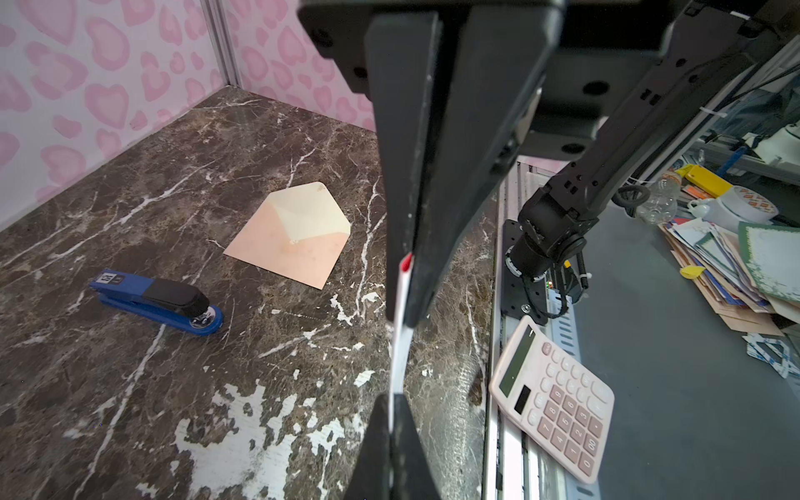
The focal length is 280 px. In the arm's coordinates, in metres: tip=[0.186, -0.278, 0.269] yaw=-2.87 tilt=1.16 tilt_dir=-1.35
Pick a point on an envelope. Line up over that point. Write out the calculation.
Envelope: pixel (288, 242)
Spot straight below the gripper: (354, 469)
Error right in the image ≈ -0.126 m
Error up in the image ≈ 0.276 m
Image right, in the arm's axes = (cos(yaw), sin(yaw)) = (cos(-2.87), sin(-2.87)) = (-0.963, -0.268)
Image up, in the arm's axes = (-sin(yaw), cos(yaw)) = (0.268, -0.963)
Move = error right * image right + error up * image up = -0.126 * (-0.963, -0.268) + 0.276 * (0.268, -0.963) = (0.195, -0.232) m
Goal = tip + move = (0.186, -0.278) + (0.195, -0.232) = (0.381, -0.510) m
Length of the move = sqrt(0.195^2 + (-0.232)^2) = 0.303 m
Lined up already (within 0.02 m)? 0.303 >= 0.02, so no
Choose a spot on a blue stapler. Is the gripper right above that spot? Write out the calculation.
Blue stapler: pixel (155, 301)
Spot straight below the gripper: (354, 469)
Error right in the image ≈ -0.234 m
Error up in the image ≈ 0.140 m
Image right, in the arm's axes = (cos(yaw), sin(yaw)) = (cos(-2.87), sin(-2.87)) = (-0.963, -0.268)
Image up, in the arm's axes = (-sin(yaw), cos(yaw)) = (0.268, -0.963)
Move = error right * image right + error up * image up = -0.234 * (-0.963, -0.268) + 0.140 * (0.268, -0.963) = (0.263, -0.072) m
Goal = tip + move = (0.186, -0.278) + (0.263, -0.072) = (0.449, -0.350) m
Length of the move = sqrt(0.263^2 + (-0.072)^2) = 0.273 m
Lined up (within 0.02 m)? 0.273 >= 0.02, so no
